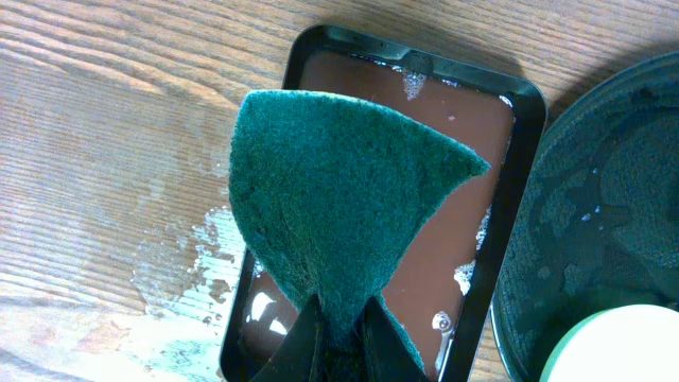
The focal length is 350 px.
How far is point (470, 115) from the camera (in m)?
0.273
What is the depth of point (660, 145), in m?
0.289
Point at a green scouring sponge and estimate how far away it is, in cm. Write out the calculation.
Pixel: (347, 173)
Opposite edges: (235, 128), (404, 251)
Size in pixels = √((404 − 235)² + (251 − 128)²) = 209 px
True size ≈ 5.6 cm
Distance from the camera = focal length × true size / size in pixels = 350 × 5.6 / 209 = 9.4 cm
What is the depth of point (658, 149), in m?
0.289
